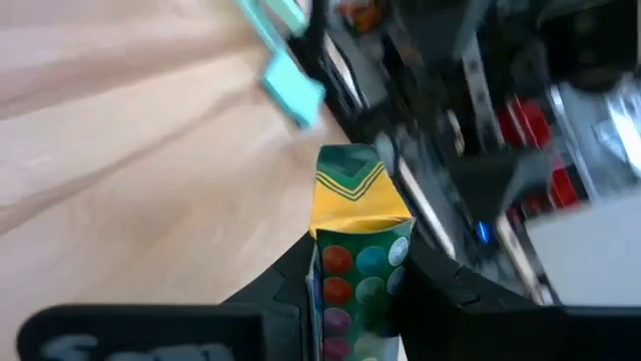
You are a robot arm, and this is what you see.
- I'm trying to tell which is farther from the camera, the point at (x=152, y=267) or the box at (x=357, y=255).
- The point at (x=152, y=267)
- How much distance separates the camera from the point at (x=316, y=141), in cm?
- ~41.0 cm
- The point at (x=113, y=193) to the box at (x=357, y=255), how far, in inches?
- ~6.6 in
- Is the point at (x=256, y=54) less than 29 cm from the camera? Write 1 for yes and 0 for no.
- 0
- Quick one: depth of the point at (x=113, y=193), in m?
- ~0.185 m
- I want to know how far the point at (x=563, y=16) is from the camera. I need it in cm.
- ~17.9 cm
